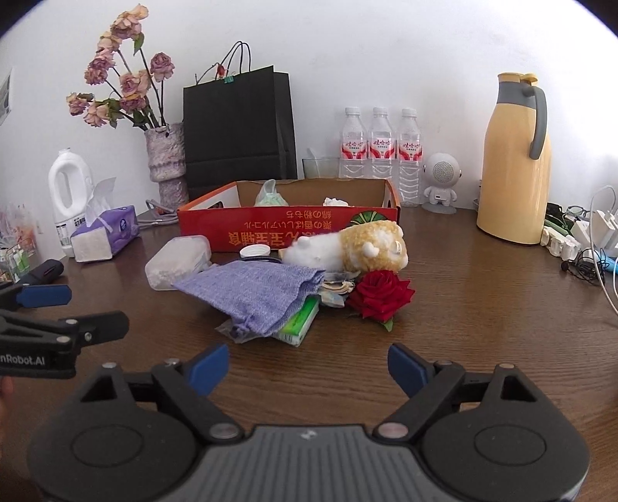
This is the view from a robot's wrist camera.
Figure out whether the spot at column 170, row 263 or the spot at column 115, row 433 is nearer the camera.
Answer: the spot at column 115, row 433
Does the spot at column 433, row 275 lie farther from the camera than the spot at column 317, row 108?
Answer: nope
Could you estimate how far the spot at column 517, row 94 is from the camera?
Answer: 31.5 centimetres
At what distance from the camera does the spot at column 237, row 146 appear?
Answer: 57.0 centimetres
